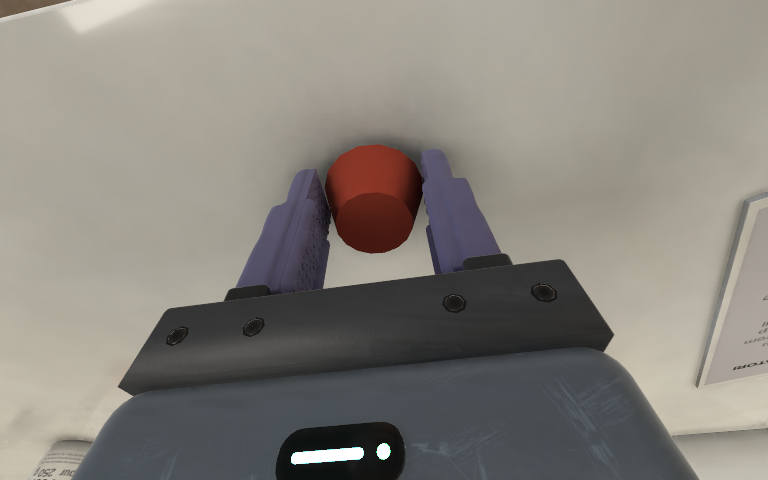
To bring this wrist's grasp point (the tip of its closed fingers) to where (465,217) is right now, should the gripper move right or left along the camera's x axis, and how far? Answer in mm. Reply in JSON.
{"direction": "right", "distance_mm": 32}

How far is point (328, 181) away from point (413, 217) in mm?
45

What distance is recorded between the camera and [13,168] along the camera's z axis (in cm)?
15.3

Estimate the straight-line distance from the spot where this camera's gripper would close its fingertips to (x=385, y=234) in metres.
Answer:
0.030

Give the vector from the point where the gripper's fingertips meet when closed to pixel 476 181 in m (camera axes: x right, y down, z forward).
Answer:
(0.056, -0.004, 0.014)

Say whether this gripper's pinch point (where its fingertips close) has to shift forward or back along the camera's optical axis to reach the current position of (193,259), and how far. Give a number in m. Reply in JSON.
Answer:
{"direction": "forward", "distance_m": 0.047}

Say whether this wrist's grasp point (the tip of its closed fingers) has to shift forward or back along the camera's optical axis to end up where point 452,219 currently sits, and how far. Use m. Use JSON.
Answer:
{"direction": "back", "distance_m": 0.054}

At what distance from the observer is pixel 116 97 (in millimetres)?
133

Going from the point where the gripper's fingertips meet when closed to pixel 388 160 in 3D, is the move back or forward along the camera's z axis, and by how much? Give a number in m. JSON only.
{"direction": "back", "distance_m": 0.018}

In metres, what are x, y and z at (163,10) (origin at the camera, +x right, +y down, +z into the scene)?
(-0.083, -0.086, 0.114)

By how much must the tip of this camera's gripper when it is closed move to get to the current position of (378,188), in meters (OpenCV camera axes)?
(0.003, 0.007, -0.029)

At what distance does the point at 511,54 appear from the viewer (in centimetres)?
12.6

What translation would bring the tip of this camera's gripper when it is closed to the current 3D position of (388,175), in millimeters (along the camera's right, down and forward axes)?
(7, 0, -23)

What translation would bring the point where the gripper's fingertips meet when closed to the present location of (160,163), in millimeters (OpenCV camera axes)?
(-108, -11, 3)

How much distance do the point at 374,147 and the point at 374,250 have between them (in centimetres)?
4.7

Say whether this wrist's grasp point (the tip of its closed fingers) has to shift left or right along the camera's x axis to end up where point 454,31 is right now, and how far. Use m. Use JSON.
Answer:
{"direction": "right", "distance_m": 0.034}

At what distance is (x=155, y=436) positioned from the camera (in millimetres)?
51

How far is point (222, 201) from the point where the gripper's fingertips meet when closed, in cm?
8.7

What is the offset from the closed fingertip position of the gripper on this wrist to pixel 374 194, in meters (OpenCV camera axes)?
(0.002, 0.009, -0.029)

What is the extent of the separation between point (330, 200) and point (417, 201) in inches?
1.58
